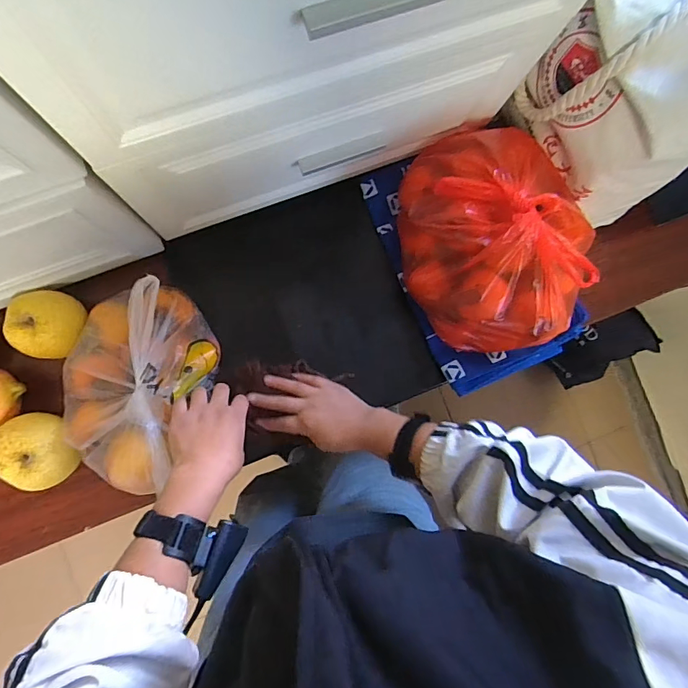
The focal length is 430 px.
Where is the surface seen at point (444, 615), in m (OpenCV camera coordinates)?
(0.053, 0.143, 0.228)

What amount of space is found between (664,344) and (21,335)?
1.498 meters

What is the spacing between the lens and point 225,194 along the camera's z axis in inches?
20.38

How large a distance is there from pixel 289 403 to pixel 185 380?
131 millimetres

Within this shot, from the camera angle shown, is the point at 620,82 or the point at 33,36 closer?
the point at 33,36

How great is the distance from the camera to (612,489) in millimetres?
321

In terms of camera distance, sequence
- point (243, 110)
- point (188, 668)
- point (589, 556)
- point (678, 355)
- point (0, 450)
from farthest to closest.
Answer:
point (678, 355) > point (0, 450) > point (243, 110) > point (188, 668) > point (589, 556)

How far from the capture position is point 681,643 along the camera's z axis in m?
0.182

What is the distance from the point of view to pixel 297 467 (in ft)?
3.416

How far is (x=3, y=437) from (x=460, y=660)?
1.729 ft

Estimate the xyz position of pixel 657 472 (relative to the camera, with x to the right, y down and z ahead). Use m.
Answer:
(1.055, 0.433, 1.462)

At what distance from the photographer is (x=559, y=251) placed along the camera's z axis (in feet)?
1.670

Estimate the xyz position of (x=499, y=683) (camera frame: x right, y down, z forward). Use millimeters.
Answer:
(69, 151, 193)

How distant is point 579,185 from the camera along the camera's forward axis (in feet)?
1.860

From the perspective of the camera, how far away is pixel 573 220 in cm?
53.0

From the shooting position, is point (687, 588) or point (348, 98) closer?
point (687, 588)

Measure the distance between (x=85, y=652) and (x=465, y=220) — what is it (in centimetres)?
52.5

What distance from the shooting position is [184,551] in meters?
0.382

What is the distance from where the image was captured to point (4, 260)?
1.537 feet

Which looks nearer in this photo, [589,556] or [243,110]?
[589,556]

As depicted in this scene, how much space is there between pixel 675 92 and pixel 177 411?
2.042 ft

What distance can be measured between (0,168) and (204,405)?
28.7cm

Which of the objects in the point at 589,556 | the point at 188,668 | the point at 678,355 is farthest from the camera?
the point at 678,355
